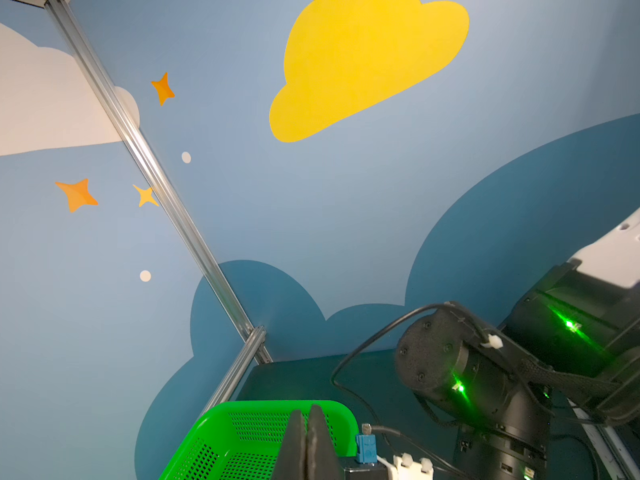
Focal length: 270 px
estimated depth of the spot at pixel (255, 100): 56.2 centimetres
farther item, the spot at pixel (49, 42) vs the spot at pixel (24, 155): the spot at pixel (49, 42)
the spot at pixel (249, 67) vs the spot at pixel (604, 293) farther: the spot at pixel (249, 67)
